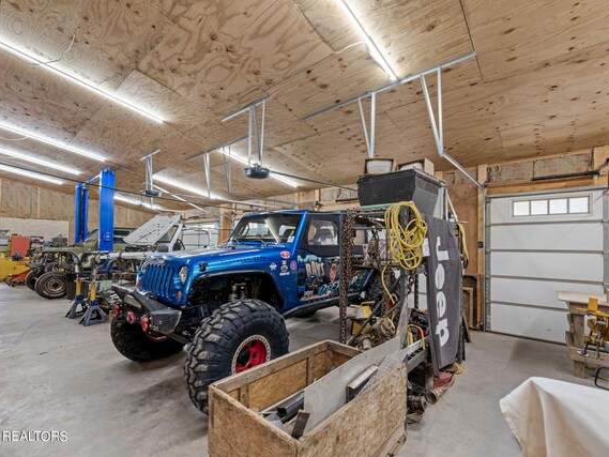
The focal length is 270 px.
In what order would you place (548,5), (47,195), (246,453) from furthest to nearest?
(47,195)
(548,5)
(246,453)

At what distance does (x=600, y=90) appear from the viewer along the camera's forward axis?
2773mm

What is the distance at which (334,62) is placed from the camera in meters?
2.74

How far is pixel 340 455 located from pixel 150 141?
17.3 feet

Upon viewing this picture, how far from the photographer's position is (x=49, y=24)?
8.35 feet

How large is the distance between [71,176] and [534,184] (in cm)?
1126

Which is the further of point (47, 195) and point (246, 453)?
point (47, 195)

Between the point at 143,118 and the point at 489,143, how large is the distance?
5.10 meters

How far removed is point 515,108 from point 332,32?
2429 millimetres

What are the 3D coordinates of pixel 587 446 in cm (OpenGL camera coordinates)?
(86, -67, -81)

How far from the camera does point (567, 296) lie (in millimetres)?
3039

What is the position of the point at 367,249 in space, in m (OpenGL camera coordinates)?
(0.60, -0.20, -2.54)

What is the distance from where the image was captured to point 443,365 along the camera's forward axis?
2212 millimetres

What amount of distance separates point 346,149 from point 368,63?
1.99 m

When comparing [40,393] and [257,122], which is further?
[257,122]

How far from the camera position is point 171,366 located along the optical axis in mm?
3100

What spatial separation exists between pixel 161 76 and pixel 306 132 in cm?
198

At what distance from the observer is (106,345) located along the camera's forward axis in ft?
12.2

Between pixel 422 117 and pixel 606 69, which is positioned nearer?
pixel 606 69

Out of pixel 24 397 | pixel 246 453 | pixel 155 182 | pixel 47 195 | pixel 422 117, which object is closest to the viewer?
pixel 246 453

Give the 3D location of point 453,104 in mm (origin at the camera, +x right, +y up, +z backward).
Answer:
(1783, 1481, -3215)

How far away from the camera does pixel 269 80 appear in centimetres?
307

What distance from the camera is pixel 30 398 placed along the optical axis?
2.45 metres
